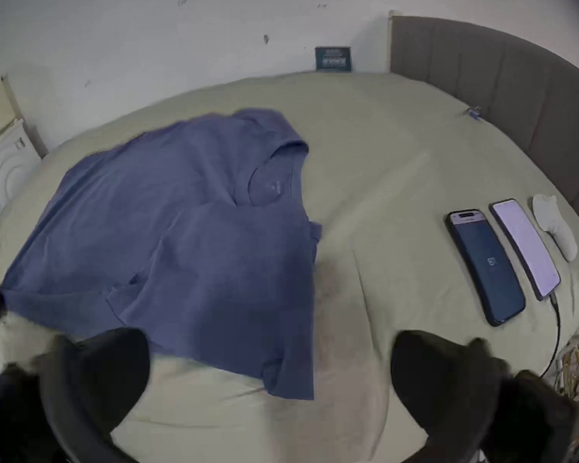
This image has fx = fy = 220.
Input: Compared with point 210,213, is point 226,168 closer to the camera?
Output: no
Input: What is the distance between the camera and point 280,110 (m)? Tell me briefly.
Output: Close to 0.456 metres.
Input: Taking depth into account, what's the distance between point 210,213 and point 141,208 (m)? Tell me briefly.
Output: Around 0.128 metres, point to point.
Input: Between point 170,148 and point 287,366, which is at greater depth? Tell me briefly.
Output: That's point 170,148.
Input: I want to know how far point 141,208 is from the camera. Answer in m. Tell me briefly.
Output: Estimated at 0.271 metres.
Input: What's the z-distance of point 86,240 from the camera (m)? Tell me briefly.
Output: Its depth is about 0.235 metres.
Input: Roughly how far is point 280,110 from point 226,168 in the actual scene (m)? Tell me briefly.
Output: It comes to 0.257 metres.
